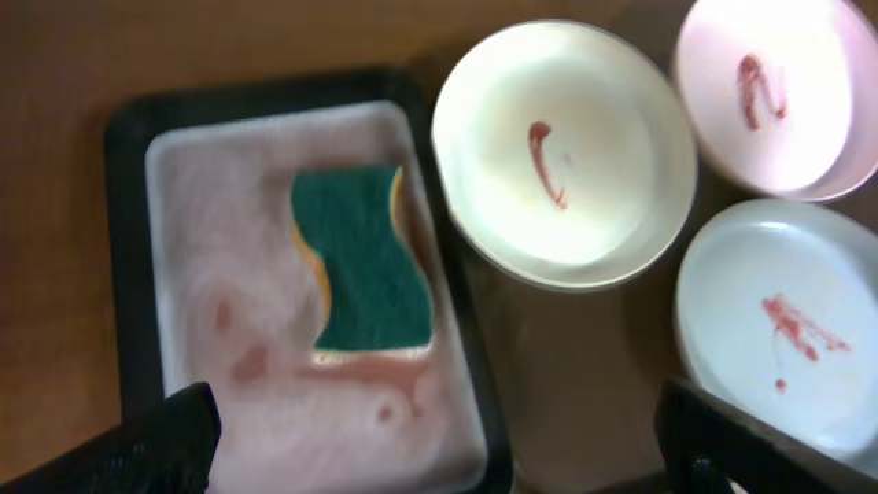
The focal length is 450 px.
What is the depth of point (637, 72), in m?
0.321
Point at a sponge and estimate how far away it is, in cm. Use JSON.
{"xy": [343, 199], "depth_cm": 26.5}
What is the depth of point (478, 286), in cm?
29.4
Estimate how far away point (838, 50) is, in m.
0.365
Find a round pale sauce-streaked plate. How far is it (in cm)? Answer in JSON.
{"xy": [553, 73], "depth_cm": 32.6}
